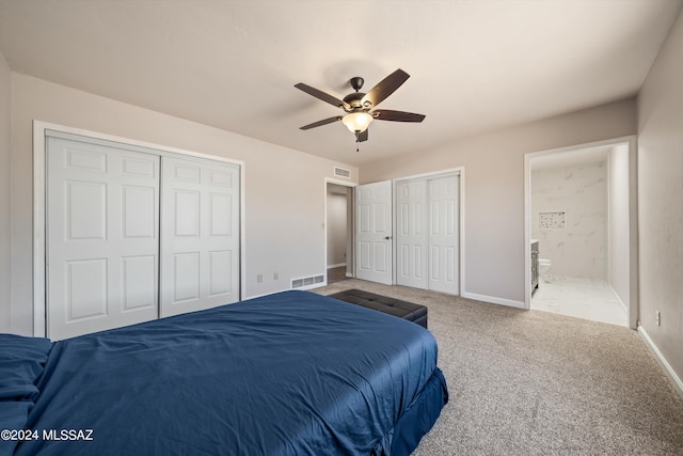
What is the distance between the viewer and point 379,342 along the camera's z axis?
51.9 inches

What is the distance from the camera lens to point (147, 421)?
30.2 inches

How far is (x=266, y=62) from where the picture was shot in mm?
2131

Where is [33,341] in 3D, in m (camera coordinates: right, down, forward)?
(-1.47, 0.54, 1.20)

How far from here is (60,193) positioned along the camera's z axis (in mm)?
2492

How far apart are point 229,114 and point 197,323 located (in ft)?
8.34

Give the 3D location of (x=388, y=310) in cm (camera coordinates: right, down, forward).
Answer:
(42, 73, 225)

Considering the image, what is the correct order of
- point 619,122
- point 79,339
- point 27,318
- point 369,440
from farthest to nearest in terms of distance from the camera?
point 619,122, point 27,318, point 79,339, point 369,440

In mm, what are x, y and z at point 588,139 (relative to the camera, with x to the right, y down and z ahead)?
(2942, -1055, 2996)

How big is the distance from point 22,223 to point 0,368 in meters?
2.32

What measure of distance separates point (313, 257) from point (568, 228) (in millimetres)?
5688

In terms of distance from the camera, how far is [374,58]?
2.07m

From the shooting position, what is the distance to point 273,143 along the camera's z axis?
13.5 ft

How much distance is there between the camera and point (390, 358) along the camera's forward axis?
1.23 m

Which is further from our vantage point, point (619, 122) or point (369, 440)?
point (619, 122)

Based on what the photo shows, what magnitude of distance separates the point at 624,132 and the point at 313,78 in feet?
11.3

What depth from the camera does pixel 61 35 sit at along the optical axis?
1836mm

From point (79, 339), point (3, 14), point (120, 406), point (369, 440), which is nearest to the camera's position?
point (120, 406)

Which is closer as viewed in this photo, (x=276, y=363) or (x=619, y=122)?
(x=276, y=363)

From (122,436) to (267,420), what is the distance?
1.30 feet

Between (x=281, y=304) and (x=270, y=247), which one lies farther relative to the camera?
(x=270, y=247)

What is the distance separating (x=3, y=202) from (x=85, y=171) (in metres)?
0.65

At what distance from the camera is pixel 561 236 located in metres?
5.69
